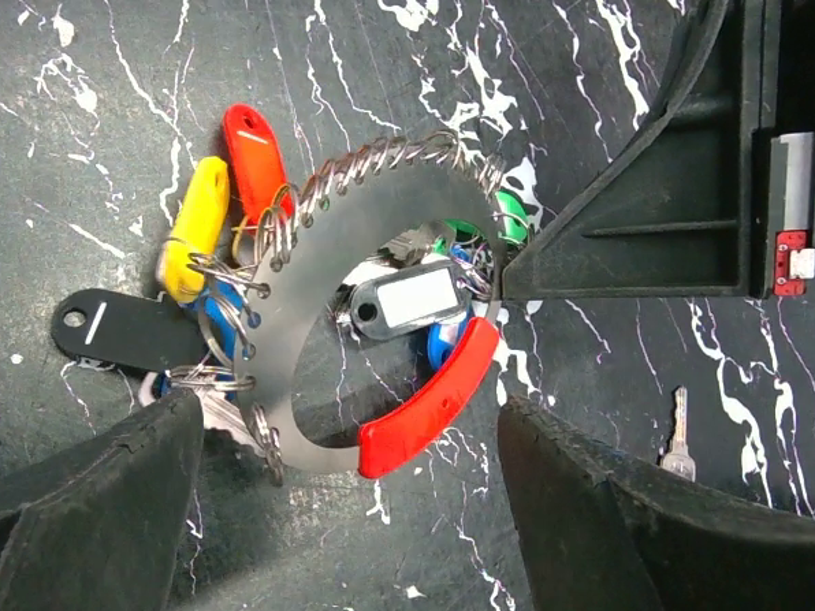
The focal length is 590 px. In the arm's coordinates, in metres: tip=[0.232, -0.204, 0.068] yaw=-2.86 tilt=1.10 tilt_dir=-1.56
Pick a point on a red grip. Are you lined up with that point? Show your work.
Red grip: pixel (398, 436)
Where the gripper would land if lowered vertically: (305, 407)
Offset right in the image ≈ 0.032 m
Offset up in the image ≈ -0.008 m
Image right, in the arm's axes = (cos(yaw), sin(yaw)) = (cos(-2.86), sin(-2.86)) = (-0.961, -0.278)
Image up, in the arm's axes = (-sin(yaw), cos(yaw)) = (0.278, -0.961)
Move = offset right × image right + offset up × image up = 0.032 × (-0.961, -0.278) + (-0.008) × (0.278, -0.961) = (-0.033, -0.001) m
Target = tip + move = (0.232, -0.204) + (-0.033, -0.001) = (0.199, -0.205) m
Distance to move = √((-0.033)² + (-0.001)²) = 0.033 m
Lined up (within 0.02 m)? 0.033 ≥ 0.02, so no
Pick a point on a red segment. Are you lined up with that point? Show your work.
Red segment: pixel (792, 238)
Where the gripper would land if lowered vertically: (305, 407)
Offset right in the image ≈ 0.129 m
Offset up in the image ≈ 0.051 m
Image right, in the arm's axes = (cos(yaw), sin(yaw)) = (cos(-2.86), sin(-2.86)) = (-0.961, -0.278)
Image up, in the arm's axes = (-sin(yaw), cos(yaw)) = (0.278, -0.961)
Move = offset right × image right + offset up × image up = 0.129 × (-0.961, -0.278) + 0.051 × (0.278, -0.961) = (-0.110, -0.085) m
Target = tip + move = (0.232, -0.204) + (-0.110, -0.085) = (0.122, -0.289) m
Distance to move = √((-0.110)² + (-0.085)²) = 0.139 m
Lined up (within 0.02 m)? 0.139 ≥ 0.02, so no
